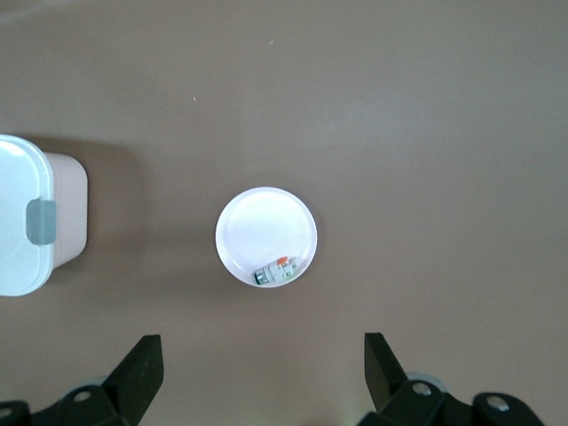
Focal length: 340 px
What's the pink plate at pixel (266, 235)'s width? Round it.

Around 19 centimeters

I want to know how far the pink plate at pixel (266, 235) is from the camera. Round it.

Around 63 centimeters

